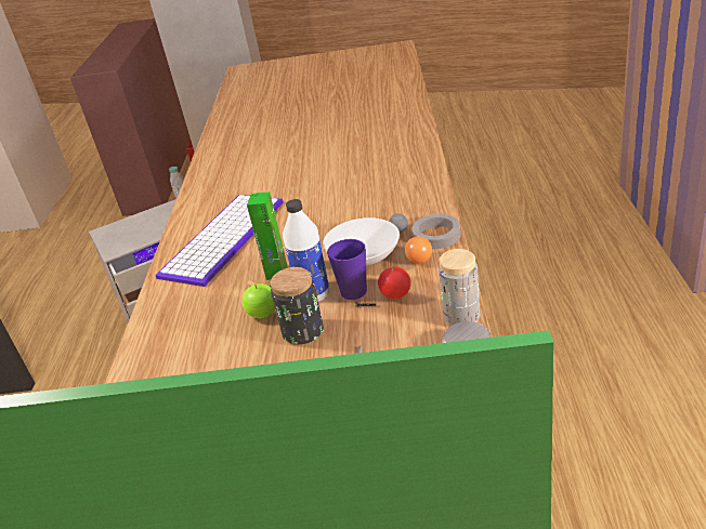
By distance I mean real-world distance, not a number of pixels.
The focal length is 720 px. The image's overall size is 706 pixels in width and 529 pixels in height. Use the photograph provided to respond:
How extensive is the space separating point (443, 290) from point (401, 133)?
0.864 metres

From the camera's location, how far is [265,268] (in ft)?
4.981

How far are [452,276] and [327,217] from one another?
532 mm

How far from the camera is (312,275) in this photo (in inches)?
55.51

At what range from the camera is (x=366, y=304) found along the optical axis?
1.407 metres

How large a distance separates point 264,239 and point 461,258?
0.430 meters

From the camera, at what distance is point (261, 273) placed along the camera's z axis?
1.561m

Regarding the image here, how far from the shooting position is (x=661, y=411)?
7.195ft

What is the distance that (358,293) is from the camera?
56.25 inches

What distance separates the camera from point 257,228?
4.794ft

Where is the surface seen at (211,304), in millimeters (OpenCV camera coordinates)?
(-292, 83, 1493)

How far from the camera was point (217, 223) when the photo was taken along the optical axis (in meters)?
1.740

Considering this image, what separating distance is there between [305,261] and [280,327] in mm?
139

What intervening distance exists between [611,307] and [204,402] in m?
2.114

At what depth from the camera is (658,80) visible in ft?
8.755

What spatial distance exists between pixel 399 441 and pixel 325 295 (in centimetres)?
62.1

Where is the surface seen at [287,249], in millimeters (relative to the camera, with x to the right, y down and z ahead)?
(-127, -29, 1389)

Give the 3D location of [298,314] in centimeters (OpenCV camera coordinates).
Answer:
(-9.9, 9.0, 129.9)
